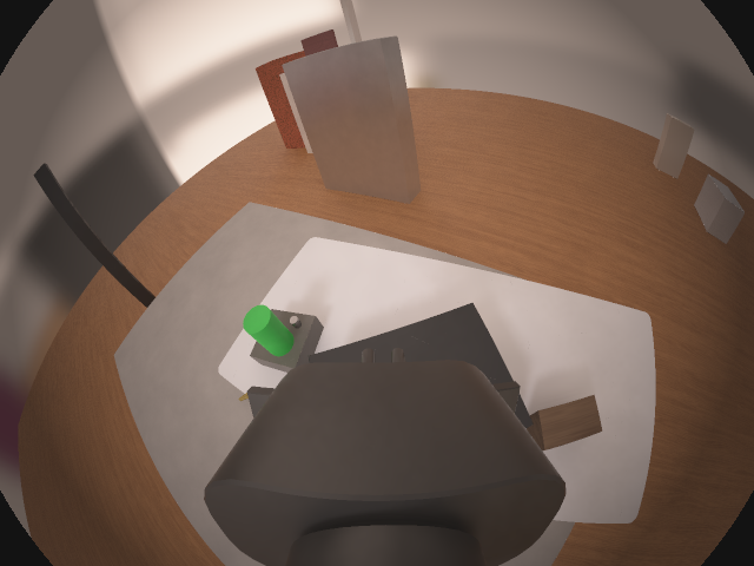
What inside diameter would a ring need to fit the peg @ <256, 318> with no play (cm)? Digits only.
3.8

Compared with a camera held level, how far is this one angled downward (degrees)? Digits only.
50

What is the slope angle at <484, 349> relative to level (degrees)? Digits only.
0

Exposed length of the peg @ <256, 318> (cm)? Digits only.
6.1

